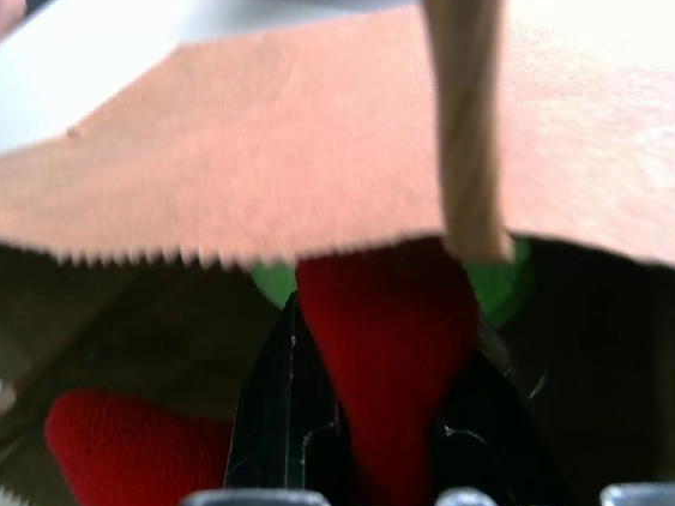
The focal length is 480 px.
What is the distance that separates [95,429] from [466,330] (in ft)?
0.240

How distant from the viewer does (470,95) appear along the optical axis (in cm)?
8.7

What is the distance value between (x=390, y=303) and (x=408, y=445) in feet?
0.057

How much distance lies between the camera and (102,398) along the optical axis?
3.71 inches

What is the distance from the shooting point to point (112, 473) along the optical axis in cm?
8.5

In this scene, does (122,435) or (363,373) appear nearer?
(363,373)

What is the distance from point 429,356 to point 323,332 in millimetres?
14

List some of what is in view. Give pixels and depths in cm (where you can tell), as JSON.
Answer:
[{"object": "red chili-shaped plush toy", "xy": [391, 341], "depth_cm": 6.1}, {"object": "paper bag", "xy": [300, 138]}]

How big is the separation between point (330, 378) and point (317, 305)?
11 mm

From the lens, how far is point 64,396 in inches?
3.79

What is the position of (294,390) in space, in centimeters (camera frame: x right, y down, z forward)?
(-0.6, 1.7, 6.0)

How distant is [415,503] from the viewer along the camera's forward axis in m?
0.055

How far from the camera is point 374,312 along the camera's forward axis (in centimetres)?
6.2

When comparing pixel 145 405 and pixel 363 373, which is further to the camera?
pixel 145 405

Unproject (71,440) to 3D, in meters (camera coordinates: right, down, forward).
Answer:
(-0.052, 0.037, 0.090)

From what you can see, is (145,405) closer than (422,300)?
No

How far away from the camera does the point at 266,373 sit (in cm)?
6.4

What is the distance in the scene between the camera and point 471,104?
87 millimetres
